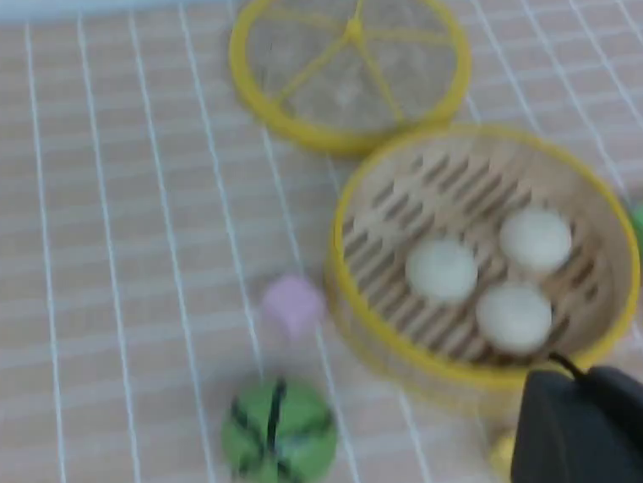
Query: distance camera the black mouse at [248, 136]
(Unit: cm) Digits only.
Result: Not in frame
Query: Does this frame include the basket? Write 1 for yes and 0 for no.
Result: 1
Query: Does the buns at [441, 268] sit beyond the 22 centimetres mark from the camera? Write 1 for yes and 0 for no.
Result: 1
